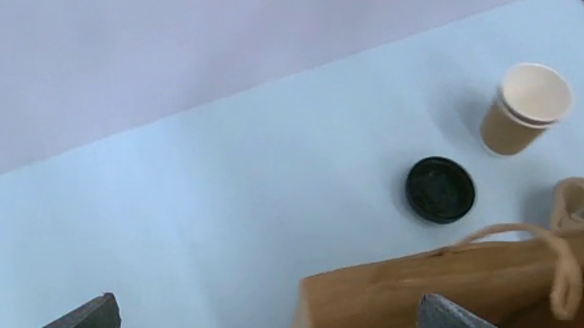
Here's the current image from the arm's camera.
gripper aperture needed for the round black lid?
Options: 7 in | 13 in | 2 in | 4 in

4 in

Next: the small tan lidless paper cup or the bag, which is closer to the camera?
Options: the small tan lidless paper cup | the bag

the bag

